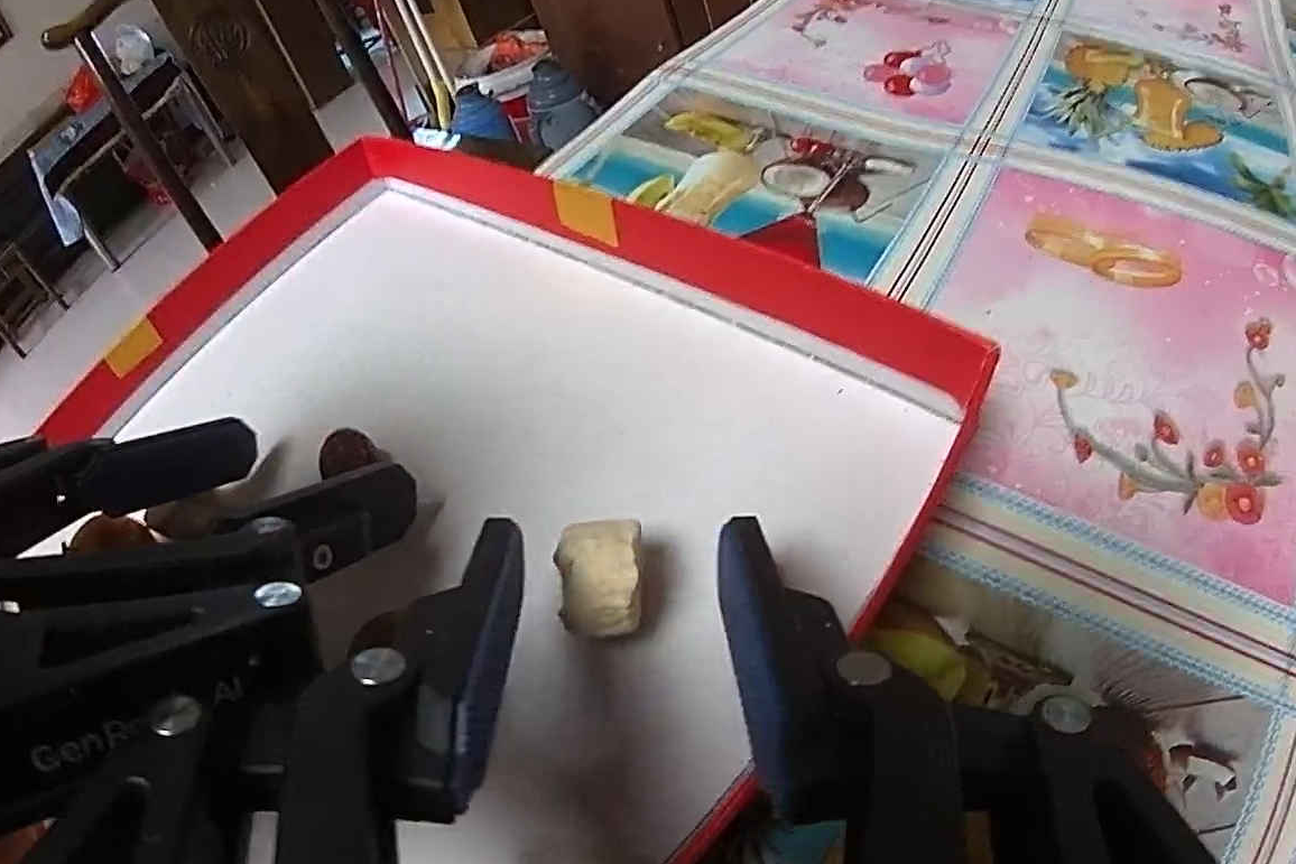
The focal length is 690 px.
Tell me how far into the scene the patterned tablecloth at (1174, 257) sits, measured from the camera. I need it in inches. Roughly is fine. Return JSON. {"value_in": 6}
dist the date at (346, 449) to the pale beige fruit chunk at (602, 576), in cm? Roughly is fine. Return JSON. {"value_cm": 8}
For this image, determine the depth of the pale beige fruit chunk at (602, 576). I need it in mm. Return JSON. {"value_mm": 121}
